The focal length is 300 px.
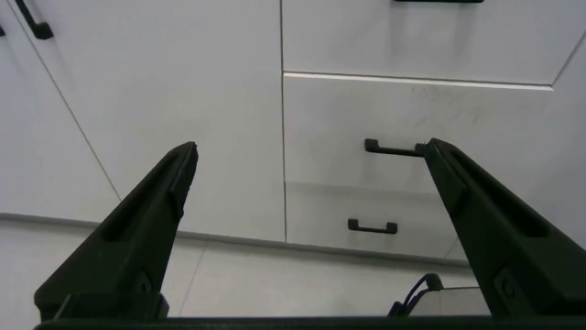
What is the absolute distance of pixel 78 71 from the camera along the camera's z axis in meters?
0.47

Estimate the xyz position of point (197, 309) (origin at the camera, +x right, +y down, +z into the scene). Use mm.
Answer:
(-217, 318, 684)

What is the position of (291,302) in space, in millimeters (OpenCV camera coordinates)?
(-1, 305, 689)

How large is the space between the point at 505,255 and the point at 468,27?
1.244 ft

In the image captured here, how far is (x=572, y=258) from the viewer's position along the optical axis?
0.07m

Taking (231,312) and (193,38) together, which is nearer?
(193,38)

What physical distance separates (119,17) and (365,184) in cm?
45.8

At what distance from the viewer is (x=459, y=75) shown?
0.41 metres

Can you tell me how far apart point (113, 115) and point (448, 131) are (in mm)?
552

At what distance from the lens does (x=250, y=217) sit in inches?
25.41

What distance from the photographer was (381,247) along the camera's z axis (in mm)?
663

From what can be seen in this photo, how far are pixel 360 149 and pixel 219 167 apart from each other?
0.851 ft

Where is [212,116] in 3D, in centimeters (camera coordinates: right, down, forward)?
(-13.0, -8.8, 49.2)

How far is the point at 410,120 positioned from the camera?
1.470 feet

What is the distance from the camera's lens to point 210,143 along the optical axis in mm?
528

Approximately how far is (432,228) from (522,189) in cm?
16.9

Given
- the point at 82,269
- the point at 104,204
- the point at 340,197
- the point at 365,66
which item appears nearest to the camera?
the point at 82,269

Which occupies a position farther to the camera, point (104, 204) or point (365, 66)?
point (104, 204)

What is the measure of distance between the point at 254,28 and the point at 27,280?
2.741 feet

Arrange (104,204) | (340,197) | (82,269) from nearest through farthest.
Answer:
1. (82,269)
2. (340,197)
3. (104,204)

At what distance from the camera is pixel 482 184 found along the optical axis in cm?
10.5

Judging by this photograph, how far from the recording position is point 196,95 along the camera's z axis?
1.546ft
